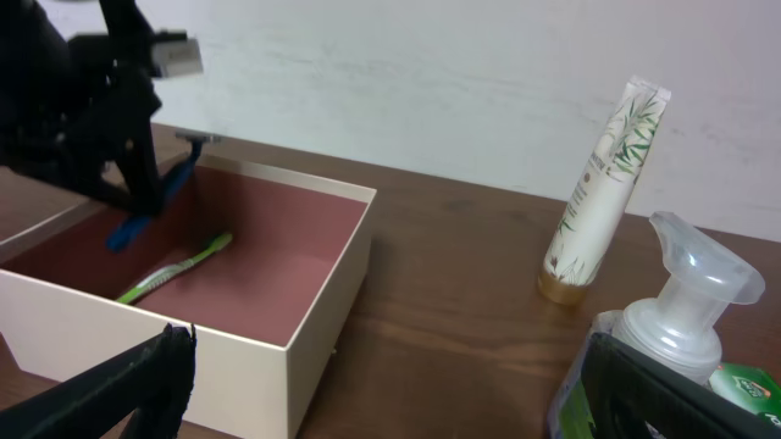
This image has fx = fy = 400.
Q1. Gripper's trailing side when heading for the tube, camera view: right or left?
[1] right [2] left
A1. [2] left

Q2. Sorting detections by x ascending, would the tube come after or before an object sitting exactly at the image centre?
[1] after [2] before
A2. [1] after

